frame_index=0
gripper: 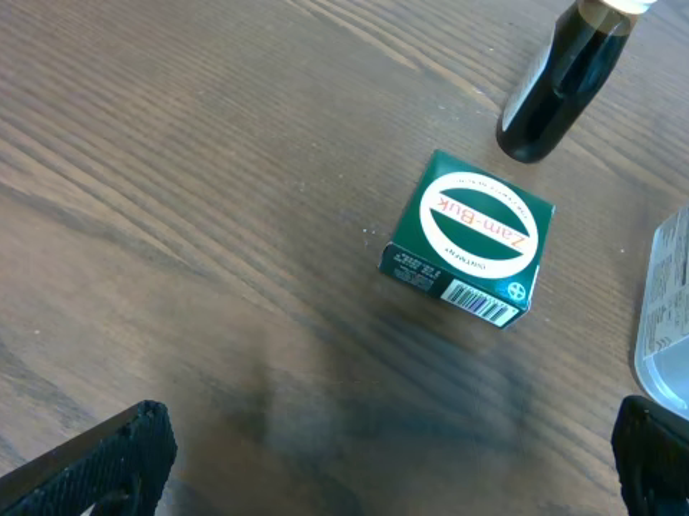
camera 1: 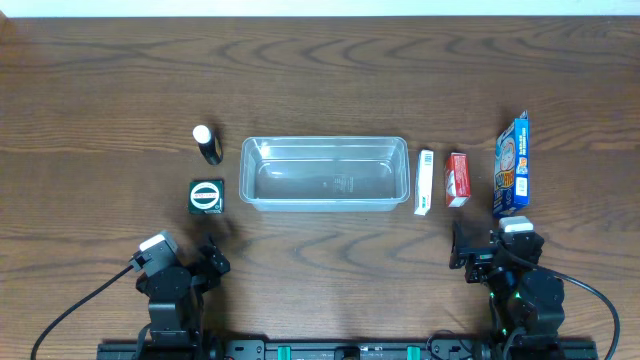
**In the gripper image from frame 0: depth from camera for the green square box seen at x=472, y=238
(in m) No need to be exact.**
0.20 m

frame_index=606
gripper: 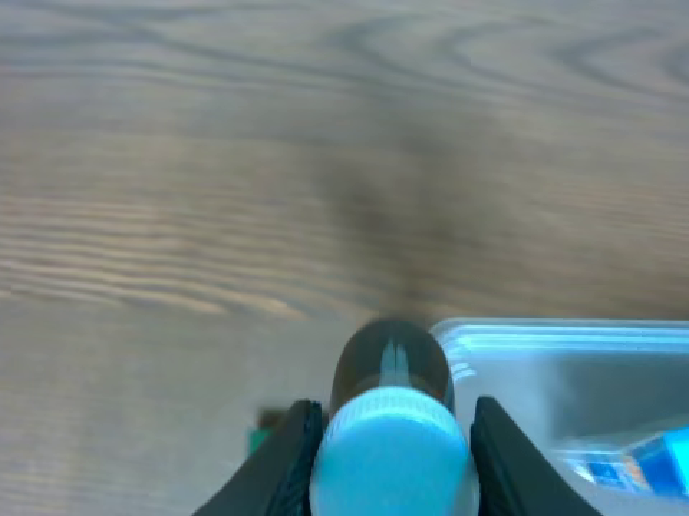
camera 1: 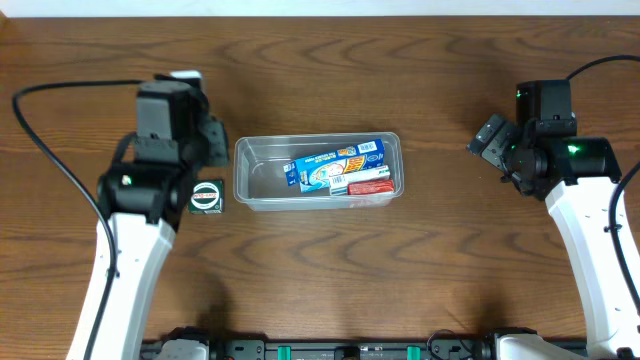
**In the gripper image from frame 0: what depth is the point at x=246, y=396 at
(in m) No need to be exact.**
0.18 m

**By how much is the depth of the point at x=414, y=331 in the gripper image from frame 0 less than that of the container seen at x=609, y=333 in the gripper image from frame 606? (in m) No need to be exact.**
0.12 m

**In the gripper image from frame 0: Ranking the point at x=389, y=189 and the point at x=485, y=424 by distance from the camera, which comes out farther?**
the point at x=389, y=189

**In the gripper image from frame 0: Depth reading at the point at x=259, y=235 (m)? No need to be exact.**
0.21 m

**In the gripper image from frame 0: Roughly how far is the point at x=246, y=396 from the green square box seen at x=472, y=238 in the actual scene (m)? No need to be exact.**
0.11 m

